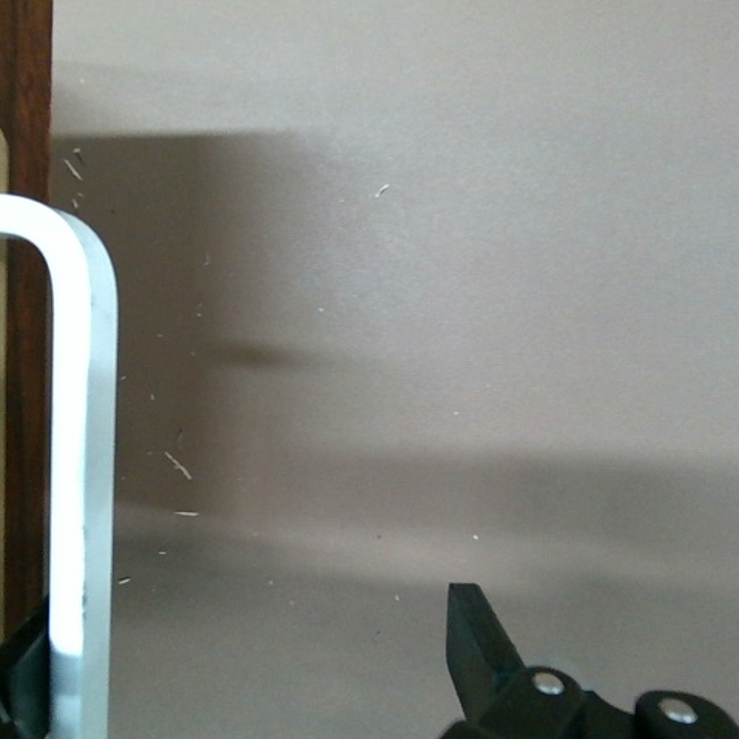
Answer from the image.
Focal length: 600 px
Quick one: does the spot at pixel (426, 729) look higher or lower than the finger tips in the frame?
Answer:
Lower
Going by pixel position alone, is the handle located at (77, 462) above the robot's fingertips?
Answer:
Yes
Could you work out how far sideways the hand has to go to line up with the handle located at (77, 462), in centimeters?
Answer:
Left 3.2 centimeters
